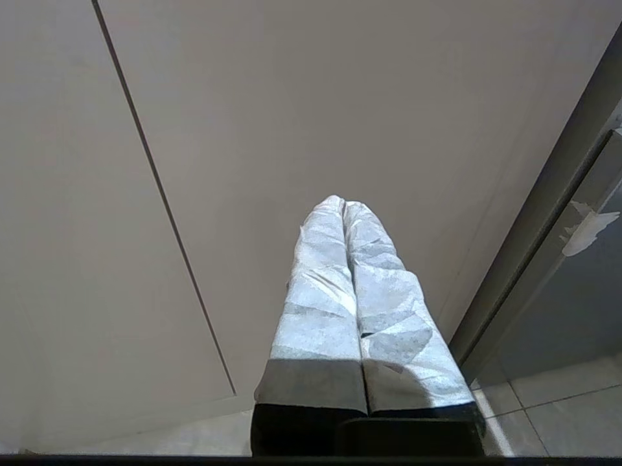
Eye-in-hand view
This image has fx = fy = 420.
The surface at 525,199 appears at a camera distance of 26.2 in.
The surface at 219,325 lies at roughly 29.2 in from the camera.
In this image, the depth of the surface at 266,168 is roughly 20.3 in.
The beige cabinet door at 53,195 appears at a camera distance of 18.8 in.
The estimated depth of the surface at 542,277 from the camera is 27.6 in.
